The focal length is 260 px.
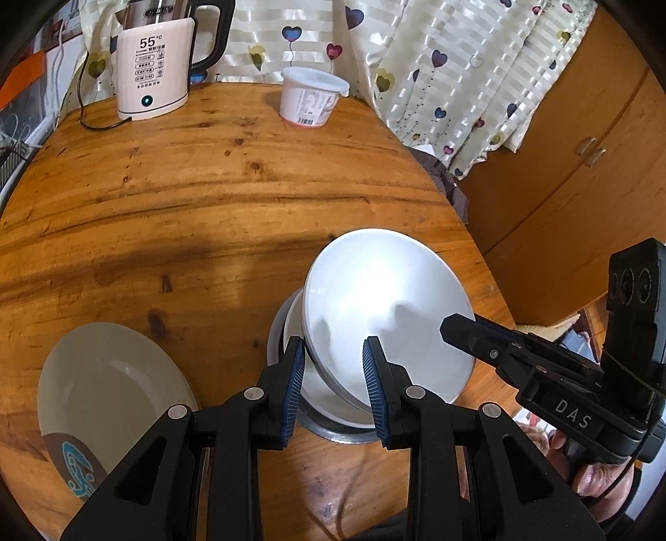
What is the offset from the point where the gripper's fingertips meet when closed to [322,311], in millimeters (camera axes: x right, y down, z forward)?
(-4, -16, 12)

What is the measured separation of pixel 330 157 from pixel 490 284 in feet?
1.032

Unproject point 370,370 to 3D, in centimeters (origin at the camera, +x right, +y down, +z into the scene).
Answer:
(1.6, 3.8, 10.0)

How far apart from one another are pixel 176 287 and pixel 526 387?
0.253 metres

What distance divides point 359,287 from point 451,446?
121 mm

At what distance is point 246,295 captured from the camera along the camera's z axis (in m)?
0.214

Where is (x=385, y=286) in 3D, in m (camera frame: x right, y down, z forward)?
(0.038, 0.006, 0.175)

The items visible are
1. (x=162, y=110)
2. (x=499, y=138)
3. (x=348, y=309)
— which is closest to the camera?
(x=348, y=309)

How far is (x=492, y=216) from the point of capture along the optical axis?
0.878m

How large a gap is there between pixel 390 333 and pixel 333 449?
0.349ft

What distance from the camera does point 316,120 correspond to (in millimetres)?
378

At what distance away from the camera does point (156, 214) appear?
21.7cm

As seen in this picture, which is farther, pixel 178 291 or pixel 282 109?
pixel 282 109

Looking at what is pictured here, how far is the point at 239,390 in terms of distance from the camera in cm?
17.4

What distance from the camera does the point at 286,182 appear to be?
0.299m

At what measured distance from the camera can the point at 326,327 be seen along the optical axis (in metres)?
0.145

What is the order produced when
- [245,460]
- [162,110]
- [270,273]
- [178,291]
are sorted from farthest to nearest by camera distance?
[162,110], [270,273], [178,291], [245,460]

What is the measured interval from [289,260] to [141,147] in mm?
285

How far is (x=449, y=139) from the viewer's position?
79.8 cm

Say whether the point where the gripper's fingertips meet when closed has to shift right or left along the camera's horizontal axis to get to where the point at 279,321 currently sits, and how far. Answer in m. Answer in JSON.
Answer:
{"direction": "left", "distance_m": 0.035}

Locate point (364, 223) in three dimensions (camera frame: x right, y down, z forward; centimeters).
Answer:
(4.0, -6.8, 30.6)

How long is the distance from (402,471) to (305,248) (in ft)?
0.783

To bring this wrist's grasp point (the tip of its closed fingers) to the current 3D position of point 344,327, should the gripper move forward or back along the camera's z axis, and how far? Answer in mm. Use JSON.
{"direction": "forward", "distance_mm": 26}

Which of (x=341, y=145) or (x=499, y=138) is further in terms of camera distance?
(x=499, y=138)

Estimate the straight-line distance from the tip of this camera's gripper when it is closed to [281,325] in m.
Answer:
0.053

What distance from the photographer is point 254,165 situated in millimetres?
297

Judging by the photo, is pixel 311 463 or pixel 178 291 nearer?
pixel 311 463
